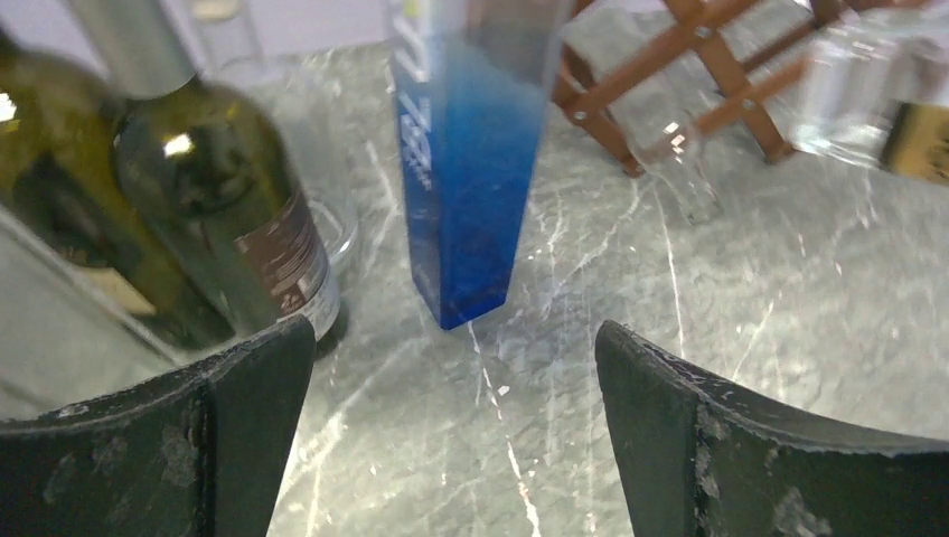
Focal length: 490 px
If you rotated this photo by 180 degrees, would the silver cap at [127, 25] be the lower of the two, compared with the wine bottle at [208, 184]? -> yes
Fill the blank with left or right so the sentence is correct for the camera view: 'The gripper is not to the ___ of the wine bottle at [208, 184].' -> left
